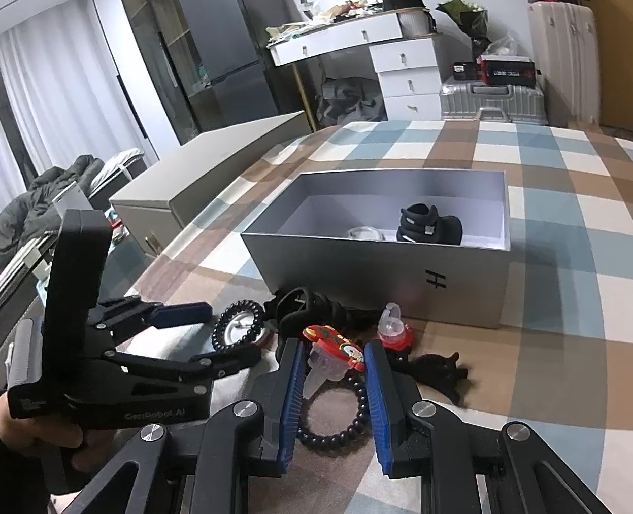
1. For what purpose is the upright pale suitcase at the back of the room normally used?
Carrying belongings when travelling
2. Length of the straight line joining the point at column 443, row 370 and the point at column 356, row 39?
Looks like 168.8 cm.
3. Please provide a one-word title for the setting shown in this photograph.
Room
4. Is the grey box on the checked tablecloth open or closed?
The grey box is open at the top.
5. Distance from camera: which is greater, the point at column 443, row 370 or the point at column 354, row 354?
The point at column 443, row 370, by depth.
